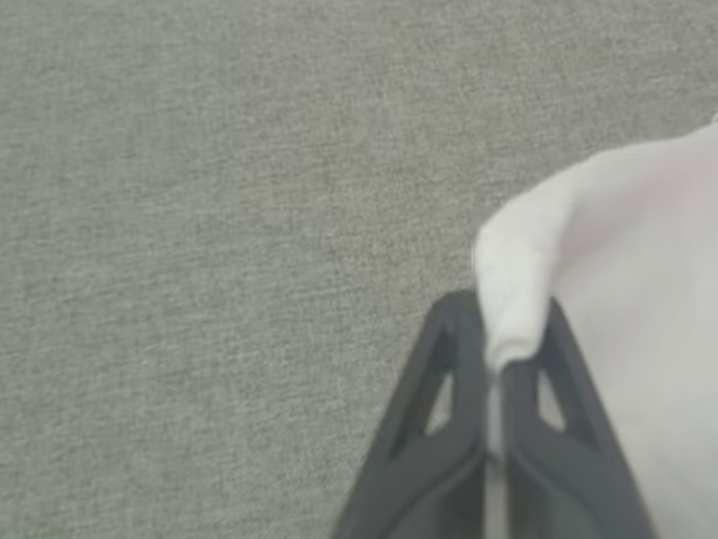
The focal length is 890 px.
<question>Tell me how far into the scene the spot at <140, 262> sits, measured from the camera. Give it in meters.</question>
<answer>Around 0.233 meters</answer>
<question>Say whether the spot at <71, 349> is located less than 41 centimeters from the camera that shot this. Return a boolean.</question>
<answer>True</answer>
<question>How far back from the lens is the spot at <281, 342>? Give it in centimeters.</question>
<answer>Around 21.3 centimeters</answer>
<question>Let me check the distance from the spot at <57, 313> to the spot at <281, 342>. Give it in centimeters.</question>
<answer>Around 5.6 centimeters</answer>
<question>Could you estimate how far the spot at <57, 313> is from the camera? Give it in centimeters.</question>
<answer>Around 22.8 centimeters</answer>
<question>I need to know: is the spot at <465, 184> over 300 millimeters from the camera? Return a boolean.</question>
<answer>False</answer>
